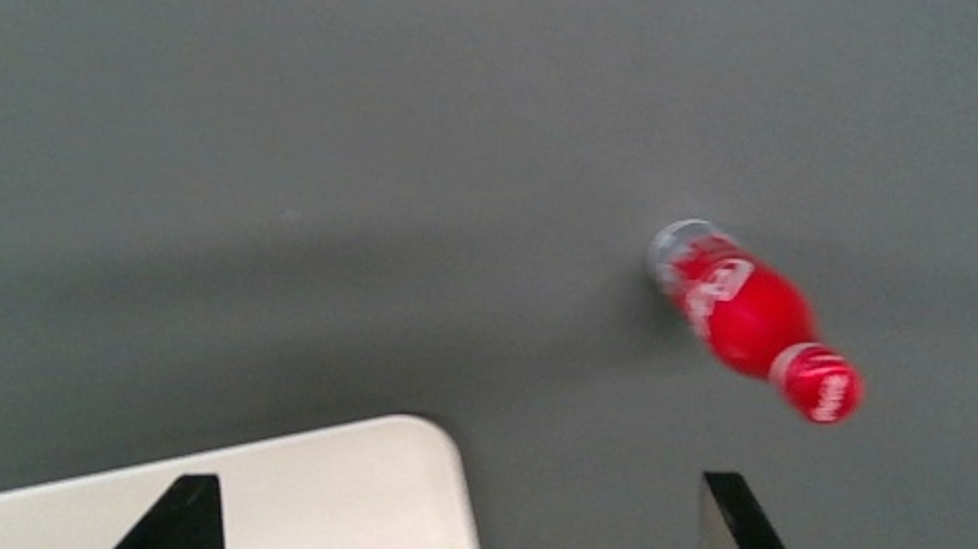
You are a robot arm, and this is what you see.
bottle pixel: (747, 314)
tray pixel: (287, 547)
